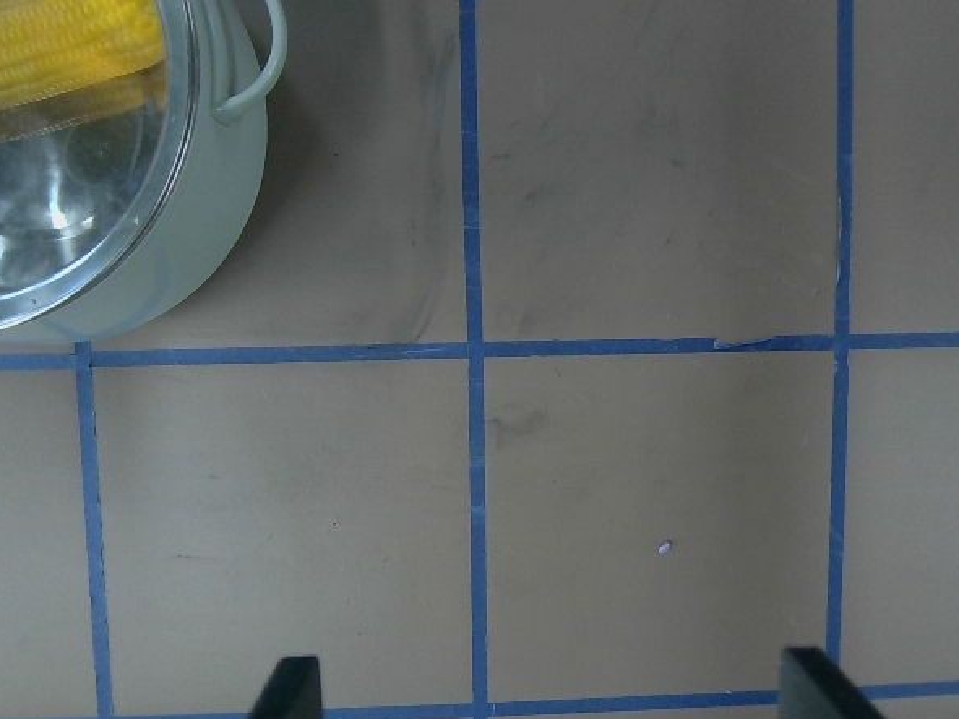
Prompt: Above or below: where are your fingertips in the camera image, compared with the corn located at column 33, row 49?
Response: Below

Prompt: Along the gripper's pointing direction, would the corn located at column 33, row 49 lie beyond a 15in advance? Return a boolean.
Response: False

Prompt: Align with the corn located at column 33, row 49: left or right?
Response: Left

